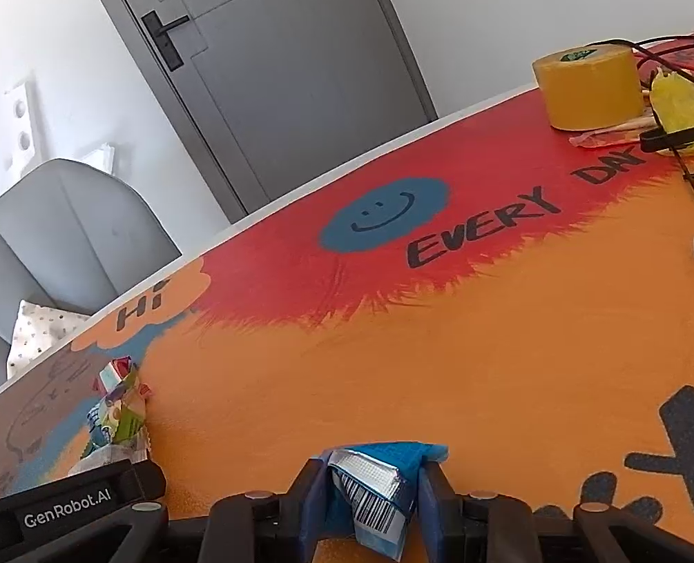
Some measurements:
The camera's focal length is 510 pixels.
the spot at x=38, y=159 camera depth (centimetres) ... 150
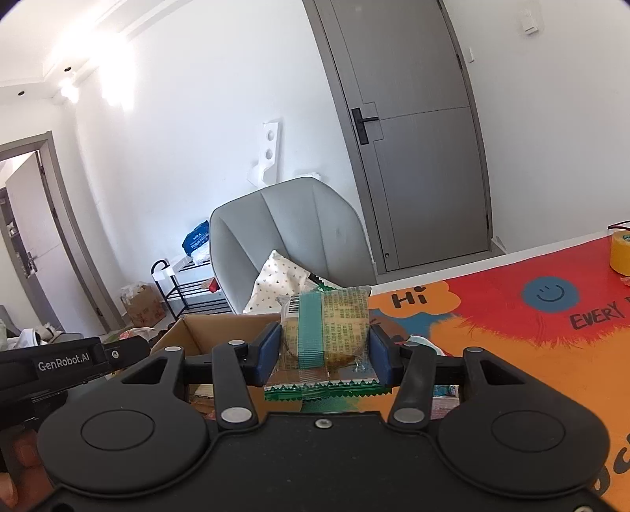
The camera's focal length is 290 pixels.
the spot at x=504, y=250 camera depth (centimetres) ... 160
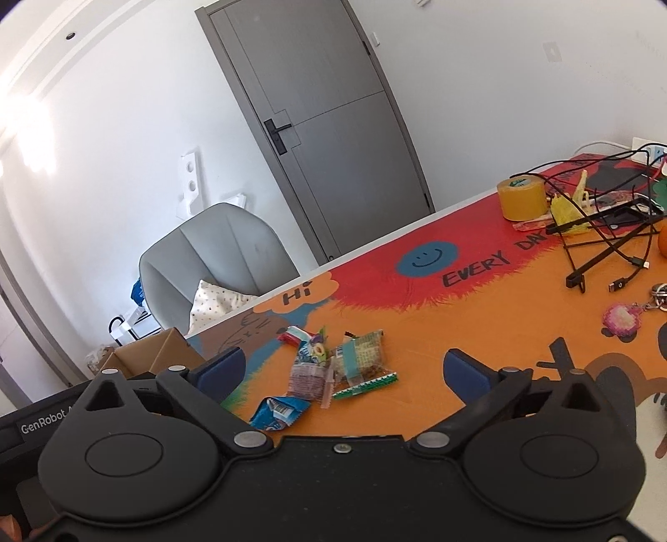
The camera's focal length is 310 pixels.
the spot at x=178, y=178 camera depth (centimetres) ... 166
